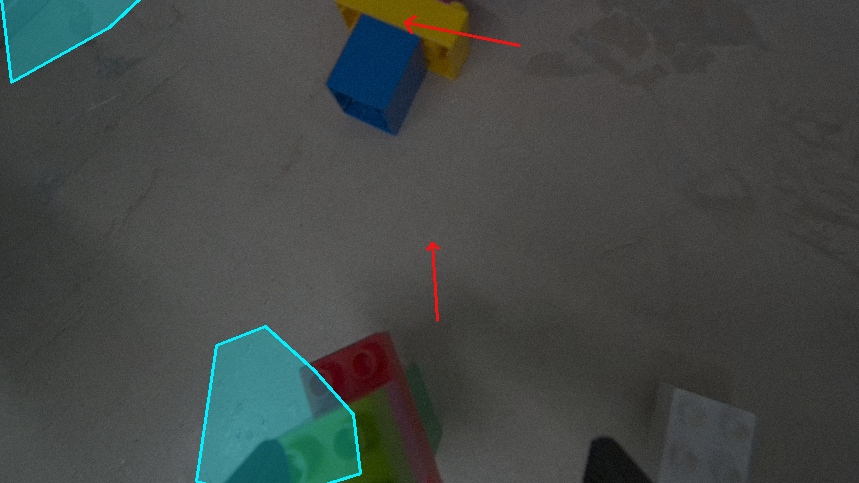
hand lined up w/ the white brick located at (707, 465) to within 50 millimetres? No.
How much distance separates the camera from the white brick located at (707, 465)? 186 millimetres.
